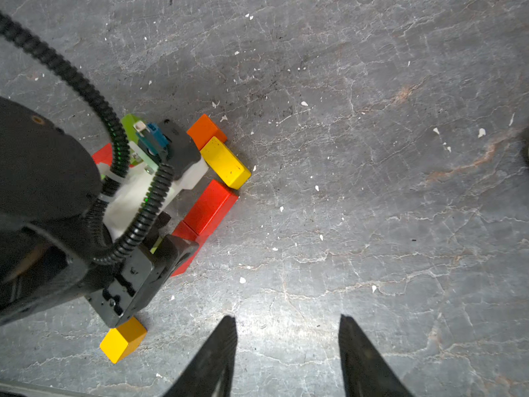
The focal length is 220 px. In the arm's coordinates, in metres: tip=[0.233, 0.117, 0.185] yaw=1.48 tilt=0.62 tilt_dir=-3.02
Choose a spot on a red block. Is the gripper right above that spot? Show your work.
Red block: at (203, 218)
Going straight down, the gripper lands at: (315, 265)
Offset right in the picture ≈ -0.129 m
Offset up in the picture ≈ 0.051 m
Picture right, in the arm's axes = (cos(yaw), sin(yaw)) = (cos(1.48), sin(1.48)) = (0.091, 0.996)
Picture up, in the arm's axes = (-sin(yaw), cos(yaw)) = (-0.996, 0.091)
Move = offset right × picture right + offset up × picture up = -0.129 × (0.091, 0.996) + 0.051 × (-0.996, 0.091) = (-0.063, -0.124) m
Target = tip + move = (0.233, 0.117) + (-0.063, -0.124) = (0.170, -0.007) m
Distance to move = √((-0.063)² + (-0.124)²) = 0.139 m
Lined up (within 0.02 m)? 0.139 ≥ 0.02, so no
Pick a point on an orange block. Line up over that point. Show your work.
Orange block: at (203, 130)
Going straight down, the gripper lands at: (315, 265)
Offset right in the picture ≈ -0.134 m
Offset up in the picture ≈ 0.153 m
Picture right, in the arm's axes = (cos(yaw), sin(yaw)) = (cos(1.48), sin(1.48)) = (0.091, 0.996)
Picture up, in the arm's axes = (-sin(yaw), cos(yaw)) = (-0.996, 0.091)
Move = offset right × picture right + offset up × picture up = -0.134 × (0.091, 0.996) + 0.153 × (-0.996, 0.091) = (-0.165, -0.120) m
Target = tip + move = (0.233, 0.117) + (-0.165, -0.120) = (0.068, -0.003) m
Distance to move = √((-0.165)² + (-0.120)²) = 0.204 m
Lined up to begin with (within 0.02 m)? 0.204 ≥ 0.02, so no
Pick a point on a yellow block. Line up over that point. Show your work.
Yellow block: at (232, 171)
Going straight down, the gripper lands at: (315, 265)
Offset right in the picture ≈ -0.096 m
Offset up in the picture ≈ 0.104 m
Picture right, in the arm's axes = (cos(yaw), sin(yaw)) = (cos(1.48), sin(1.48)) = (0.091, 0.996)
Picture up, in the arm's axes = (-sin(yaw), cos(yaw)) = (-0.996, 0.091)
Move = offset right × picture right + offset up × picture up = -0.096 × (0.091, 0.996) + 0.104 × (-0.996, 0.091) = (-0.112, -0.086) m
Target = tip + move = (0.233, 0.117) + (-0.112, -0.086) = (0.121, 0.031) m
Distance to move = √((-0.112)² + (-0.086)²) = 0.141 m
Lined up to begin with (within 0.02 m)? 0.141 ≥ 0.02, so no
